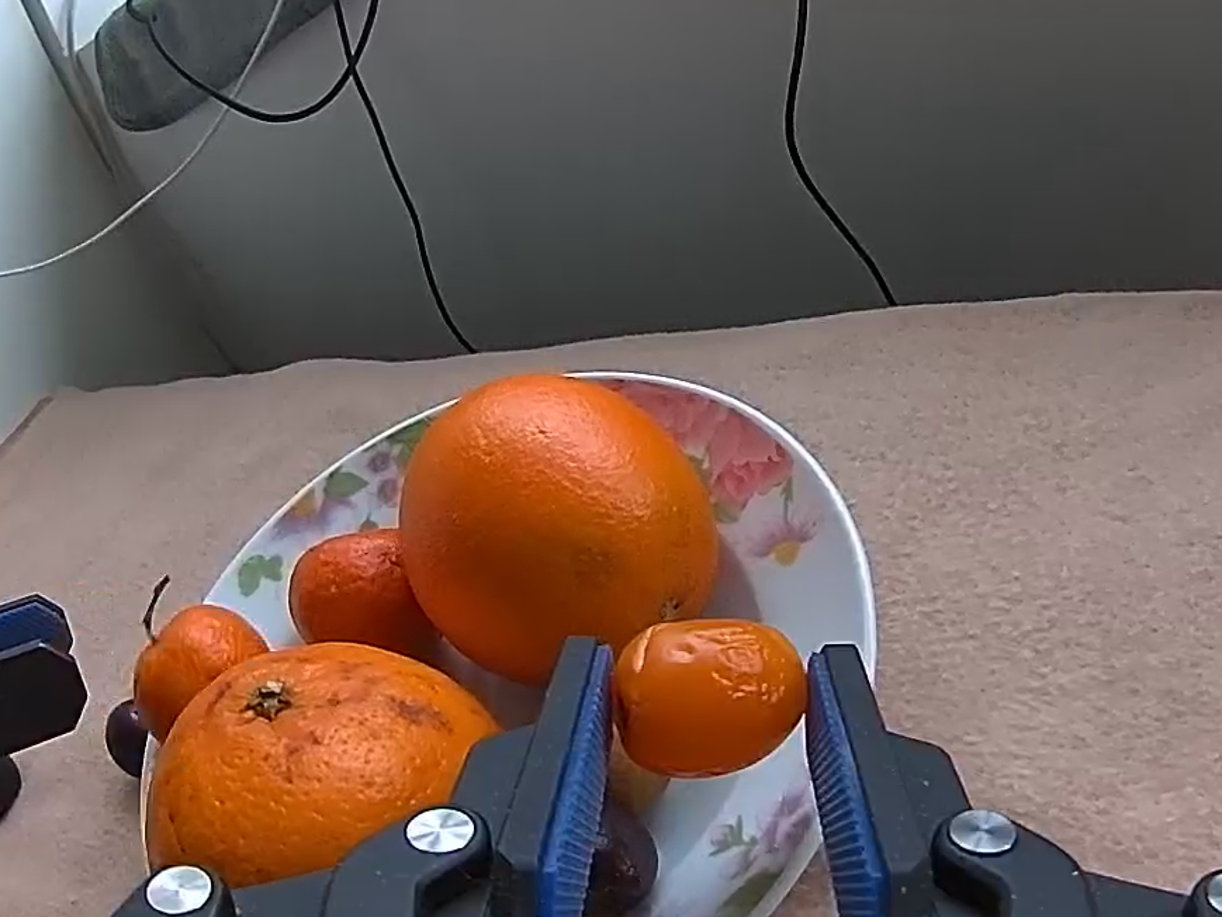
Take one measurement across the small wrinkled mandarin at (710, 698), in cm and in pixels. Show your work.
Real size ~ 2.2 cm
Edges: (710, 619), (710, 778)
Size in pixels = 778 - 619 = 159 px
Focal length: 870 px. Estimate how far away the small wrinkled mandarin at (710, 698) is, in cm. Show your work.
Distance = focal length * real size / size in pixels = 870 * 2.2 / 159 = 12.0 cm
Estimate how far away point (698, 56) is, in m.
0.359
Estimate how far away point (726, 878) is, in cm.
13.2
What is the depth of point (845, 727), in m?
0.100
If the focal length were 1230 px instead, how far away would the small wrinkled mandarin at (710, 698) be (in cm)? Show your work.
Distance = focal length * real size / size in pixels = 1230 * 2.2 / 159 = 17.0 cm
